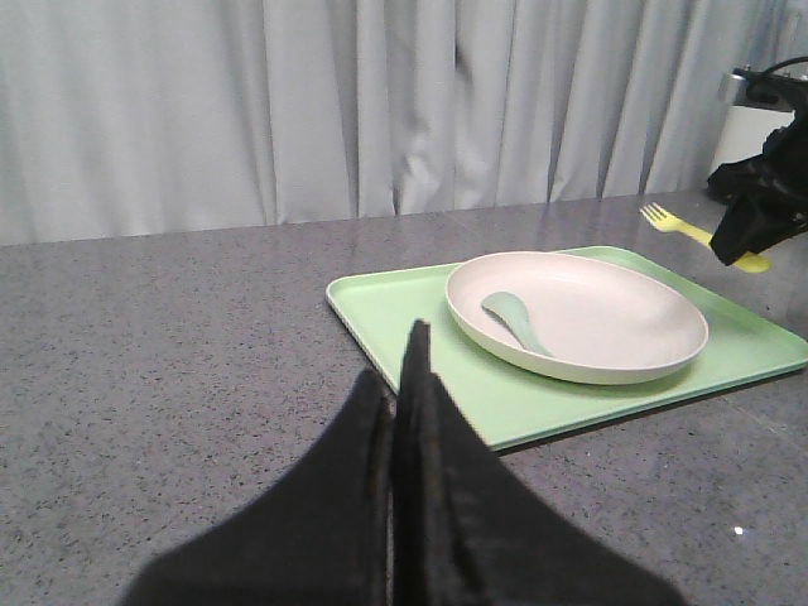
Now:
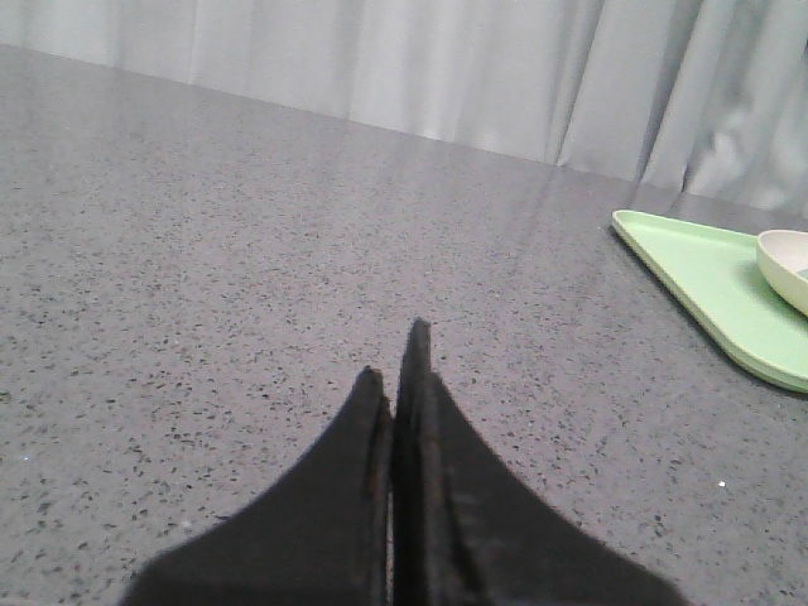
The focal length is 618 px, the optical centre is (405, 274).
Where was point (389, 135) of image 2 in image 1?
[89, 250]
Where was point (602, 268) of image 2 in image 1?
[319, 364]
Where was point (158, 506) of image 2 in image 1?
out of view
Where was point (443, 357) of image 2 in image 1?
hidden
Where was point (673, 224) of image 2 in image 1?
[383, 274]
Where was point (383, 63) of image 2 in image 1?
[56, 176]
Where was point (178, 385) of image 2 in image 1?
out of view
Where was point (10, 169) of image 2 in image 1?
out of view
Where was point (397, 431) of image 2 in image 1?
on the gripper
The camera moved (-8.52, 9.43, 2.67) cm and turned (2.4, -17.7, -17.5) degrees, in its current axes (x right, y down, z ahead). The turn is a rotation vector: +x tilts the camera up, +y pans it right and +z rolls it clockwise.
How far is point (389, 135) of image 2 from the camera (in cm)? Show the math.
Same point in image 1: (89, 250)
Lens distortion: small
Without the rotation = (89, 250) rotated by (-2.4, 17.7, 17.5) degrees = (316, 219)
Parallax in y = 219 - 135 = 84 px
Pixels from centre = 219 - 274 = -55 px
Depth = (focal length × move down - pixels from centre × move ahead) / parallax = (618 × 9.43 - (-55) × 2.67) / 84 = (5827.74 - (-146.85)) / 84 = 5974.59 / 84 = 71.1 cm
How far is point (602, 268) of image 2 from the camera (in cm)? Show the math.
Same point in image 1: (319, 364)
Lens distortion: small
Without the rotation = (319, 364) rotated by (-2.4, 17.7, 17.5) degrees = (481, 389)
Parallax in x = 481 - 602 = -121 px
Pixels from centre = 481 - 405 = 76 px
Depth = (focal length × move right - pixels from centre × move ahead) / parallax = (618 × (-8.52) - 76 × 2.67) / (-121) = (-5265.36 - 202.92) / (-121) = -5468.28 / (-121) = 45.2 cm
